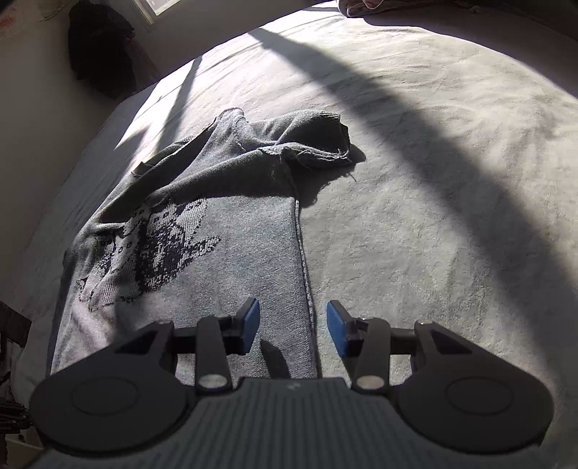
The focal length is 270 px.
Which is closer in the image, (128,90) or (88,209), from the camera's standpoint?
(88,209)

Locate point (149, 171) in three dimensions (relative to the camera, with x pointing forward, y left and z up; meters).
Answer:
(0.367, 0.222, 0.106)

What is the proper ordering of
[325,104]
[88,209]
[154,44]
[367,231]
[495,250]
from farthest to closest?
1. [154,44]
2. [88,209]
3. [325,104]
4. [367,231]
5. [495,250]

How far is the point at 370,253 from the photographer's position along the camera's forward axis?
0.179 m

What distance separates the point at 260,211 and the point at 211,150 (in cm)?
17.5

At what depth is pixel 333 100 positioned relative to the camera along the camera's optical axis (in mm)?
318

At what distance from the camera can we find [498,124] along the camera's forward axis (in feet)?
0.634

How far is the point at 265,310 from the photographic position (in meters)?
0.185

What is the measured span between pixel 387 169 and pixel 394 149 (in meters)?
0.028

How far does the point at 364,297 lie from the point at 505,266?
0.099m

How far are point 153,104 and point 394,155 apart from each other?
1008 mm

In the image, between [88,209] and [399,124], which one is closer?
[399,124]

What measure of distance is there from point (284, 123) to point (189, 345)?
269 mm

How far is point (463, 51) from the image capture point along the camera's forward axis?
282 mm

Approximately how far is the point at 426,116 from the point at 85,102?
264.8cm

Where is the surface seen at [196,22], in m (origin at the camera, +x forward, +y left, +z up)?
(1.734, 0.872, 1.982)

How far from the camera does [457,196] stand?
17.5 cm

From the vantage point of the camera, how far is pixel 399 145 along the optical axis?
227 millimetres

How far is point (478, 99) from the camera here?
0.223m

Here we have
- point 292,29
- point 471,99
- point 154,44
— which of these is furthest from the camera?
point 154,44

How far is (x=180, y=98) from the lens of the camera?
26.85 inches

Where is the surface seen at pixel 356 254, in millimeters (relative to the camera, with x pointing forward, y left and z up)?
(184, -45, -10)

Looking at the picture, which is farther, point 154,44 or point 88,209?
point 154,44
